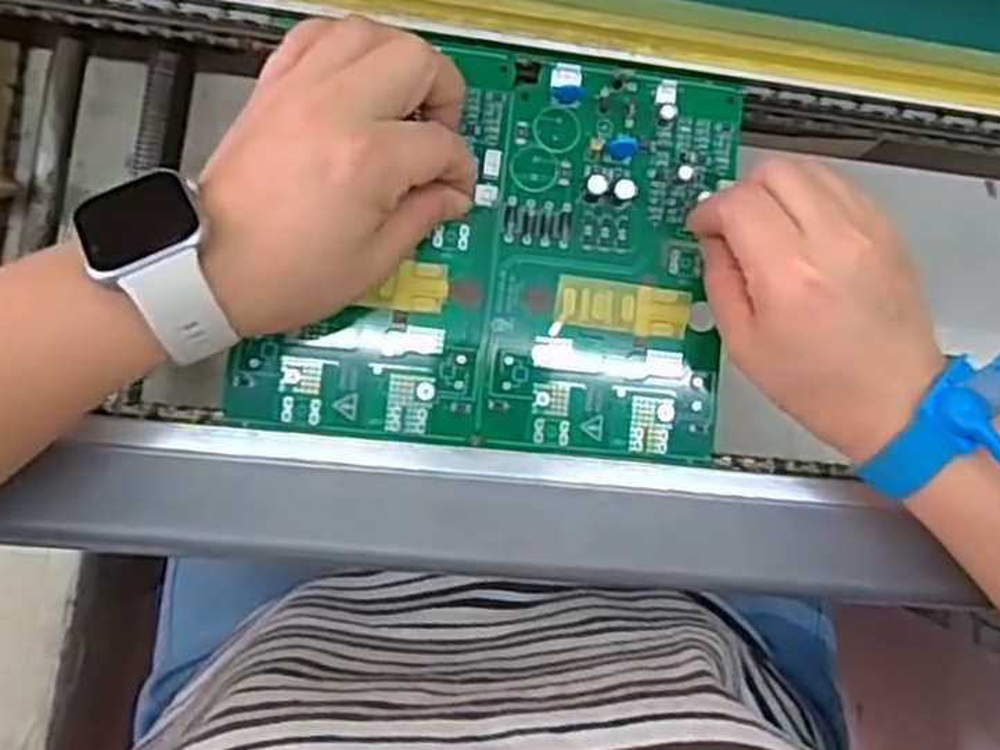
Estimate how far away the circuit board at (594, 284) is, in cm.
38.5
